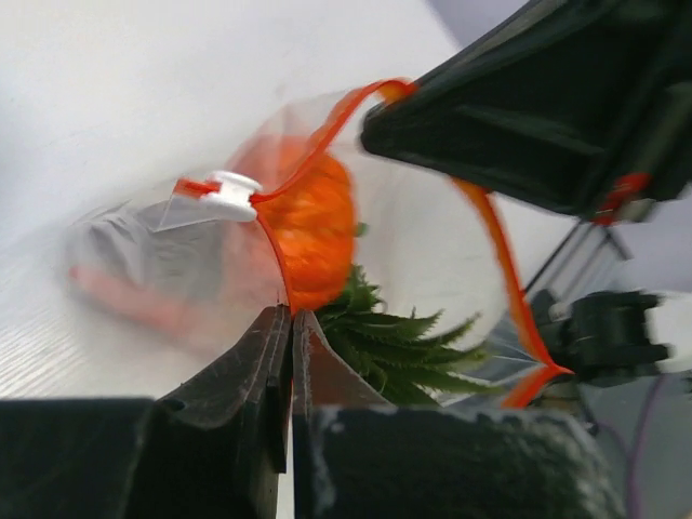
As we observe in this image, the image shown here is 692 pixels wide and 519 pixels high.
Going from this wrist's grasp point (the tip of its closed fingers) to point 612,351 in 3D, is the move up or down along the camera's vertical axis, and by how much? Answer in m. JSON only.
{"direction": "down", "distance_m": 0.067}

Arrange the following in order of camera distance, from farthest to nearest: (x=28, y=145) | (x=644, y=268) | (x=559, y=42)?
(x=644, y=268)
(x=28, y=145)
(x=559, y=42)

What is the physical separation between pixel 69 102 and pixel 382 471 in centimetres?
43.2

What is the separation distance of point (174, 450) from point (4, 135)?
1.309 ft

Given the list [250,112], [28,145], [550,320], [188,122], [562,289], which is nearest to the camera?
[28,145]

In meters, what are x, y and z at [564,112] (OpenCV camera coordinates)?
(0.071, -0.048, 0.159)

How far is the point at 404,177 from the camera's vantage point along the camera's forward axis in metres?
0.55

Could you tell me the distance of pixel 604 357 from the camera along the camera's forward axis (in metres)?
0.45

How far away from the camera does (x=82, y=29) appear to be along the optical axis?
1.289 feet

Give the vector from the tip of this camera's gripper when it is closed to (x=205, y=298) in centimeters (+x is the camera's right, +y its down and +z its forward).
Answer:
(-9.9, 1.4, 23.0)

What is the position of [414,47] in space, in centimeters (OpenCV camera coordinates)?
(9.0, -28.3, 63.4)

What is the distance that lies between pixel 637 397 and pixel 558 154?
0.62 meters

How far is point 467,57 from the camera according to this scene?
16.3 cm

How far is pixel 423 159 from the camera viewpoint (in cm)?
17.4

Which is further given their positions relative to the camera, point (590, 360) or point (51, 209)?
point (590, 360)

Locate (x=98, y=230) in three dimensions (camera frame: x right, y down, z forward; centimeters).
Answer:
(-19.3, -2.2, 35.0)

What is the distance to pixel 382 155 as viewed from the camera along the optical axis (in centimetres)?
17.6

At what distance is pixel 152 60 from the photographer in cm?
42.1

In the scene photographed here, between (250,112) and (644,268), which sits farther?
(644,268)

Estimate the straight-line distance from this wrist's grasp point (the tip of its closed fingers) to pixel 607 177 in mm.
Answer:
112

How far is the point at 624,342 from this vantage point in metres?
0.45

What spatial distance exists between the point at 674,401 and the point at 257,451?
2.646ft

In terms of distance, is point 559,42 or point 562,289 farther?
point 562,289

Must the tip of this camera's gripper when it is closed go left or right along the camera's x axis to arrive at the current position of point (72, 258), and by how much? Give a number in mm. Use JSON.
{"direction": "left", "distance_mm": 187}

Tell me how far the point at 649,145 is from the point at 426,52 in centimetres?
55.2

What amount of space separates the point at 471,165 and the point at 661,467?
656 millimetres

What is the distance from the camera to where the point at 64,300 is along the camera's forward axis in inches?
12.70
